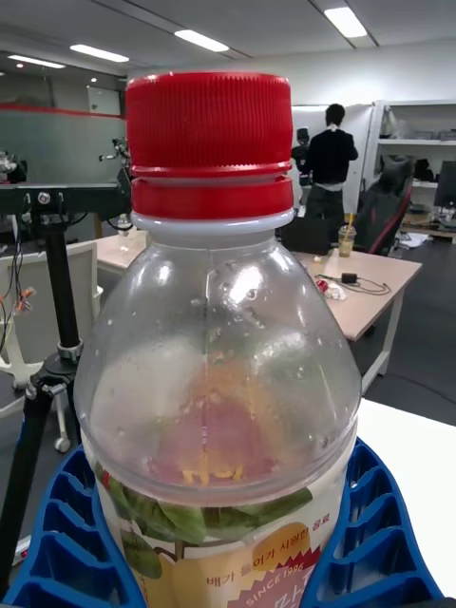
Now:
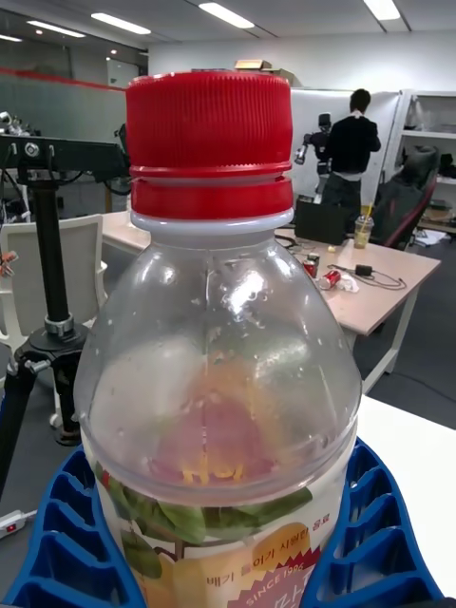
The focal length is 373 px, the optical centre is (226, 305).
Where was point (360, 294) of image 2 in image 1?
[347, 302]
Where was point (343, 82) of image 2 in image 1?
[317, 97]
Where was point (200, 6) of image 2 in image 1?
[176, 33]
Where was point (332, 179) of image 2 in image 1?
[314, 190]
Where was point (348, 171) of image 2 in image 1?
[329, 182]
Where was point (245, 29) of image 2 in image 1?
[220, 52]
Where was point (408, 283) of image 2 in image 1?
[392, 287]
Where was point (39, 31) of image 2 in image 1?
[20, 65]
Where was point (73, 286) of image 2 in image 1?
hidden
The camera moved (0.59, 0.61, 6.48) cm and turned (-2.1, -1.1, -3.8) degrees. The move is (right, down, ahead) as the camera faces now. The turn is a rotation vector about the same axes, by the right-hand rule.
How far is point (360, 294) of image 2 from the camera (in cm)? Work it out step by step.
Same point in image 1: (347, 302)
Lens distortion: small
With the camera's turn undone = (347, 302) rotated by (2.1, 1.1, 3.8) degrees = (355, 297)
Disparity in x = 355 - 360 = -5 px, too small to triangulate
Estimated depth ≈ 145.6 cm
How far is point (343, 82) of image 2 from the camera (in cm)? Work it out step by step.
Same point in image 1: (317, 97)
Lens distortion: small
With the camera's turn undone = (317, 97) rotated by (2.1, 1.1, 3.8) degrees = (341, 85)
Disparity in y = 85 - 82 = 3 px, too small to triangulate
Estimated depth ≈ 595.8 cm
